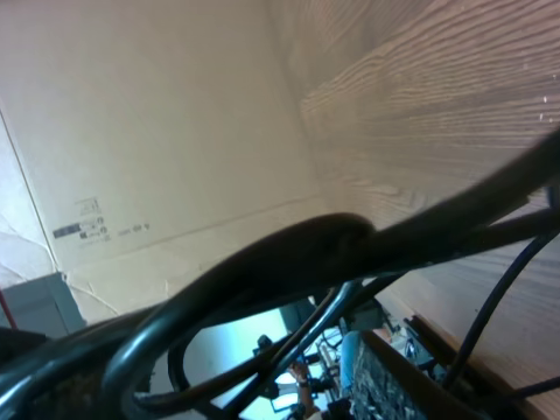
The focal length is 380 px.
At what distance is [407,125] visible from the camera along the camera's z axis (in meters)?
0.396

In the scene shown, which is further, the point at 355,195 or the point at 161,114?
the point at 161,114

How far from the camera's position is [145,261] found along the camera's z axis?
0.909 meters

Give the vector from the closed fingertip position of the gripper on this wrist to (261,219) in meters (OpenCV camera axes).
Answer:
(-0.040, -0.010, 0.837)

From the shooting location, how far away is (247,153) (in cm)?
90.3

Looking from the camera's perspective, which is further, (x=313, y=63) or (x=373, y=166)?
(x=313, y=63)

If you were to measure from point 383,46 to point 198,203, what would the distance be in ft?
2.019

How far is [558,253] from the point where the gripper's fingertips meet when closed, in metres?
0.244

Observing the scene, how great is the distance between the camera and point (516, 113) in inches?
9.80

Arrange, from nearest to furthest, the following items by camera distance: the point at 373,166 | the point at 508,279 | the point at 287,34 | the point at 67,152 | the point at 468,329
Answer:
the point at 508,279 < the point at 468,329 < the point at 373,166 < the point at 287,34 < the point at 67,152

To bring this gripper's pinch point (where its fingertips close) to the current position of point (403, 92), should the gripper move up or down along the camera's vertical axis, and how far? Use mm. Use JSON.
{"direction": "up", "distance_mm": 151}

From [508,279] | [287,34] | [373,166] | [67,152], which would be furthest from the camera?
[67,152]

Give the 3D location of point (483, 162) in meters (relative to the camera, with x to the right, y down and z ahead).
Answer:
(0.155, -0.036, 0.298)

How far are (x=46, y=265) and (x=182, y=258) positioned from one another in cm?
32.7

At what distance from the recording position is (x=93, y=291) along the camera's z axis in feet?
2.958

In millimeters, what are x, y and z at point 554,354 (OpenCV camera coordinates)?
(202, 106, 291)

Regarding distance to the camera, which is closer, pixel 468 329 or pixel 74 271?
pixel 468 329

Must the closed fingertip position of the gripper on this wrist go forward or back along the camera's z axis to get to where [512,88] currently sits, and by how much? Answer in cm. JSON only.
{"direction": "forward", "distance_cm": 14.9}

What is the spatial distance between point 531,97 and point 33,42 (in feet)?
3.139

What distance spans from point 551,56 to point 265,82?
730 millimetres

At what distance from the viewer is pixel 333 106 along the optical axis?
631 millimetres

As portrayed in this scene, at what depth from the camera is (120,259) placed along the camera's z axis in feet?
2.954

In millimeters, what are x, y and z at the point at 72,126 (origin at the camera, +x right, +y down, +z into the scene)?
(-479, -193, 843)

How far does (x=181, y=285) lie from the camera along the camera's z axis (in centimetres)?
93.0

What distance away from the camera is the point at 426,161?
38.3 cm

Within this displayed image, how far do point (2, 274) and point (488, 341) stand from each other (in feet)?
3.256

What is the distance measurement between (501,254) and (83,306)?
2.979 ft
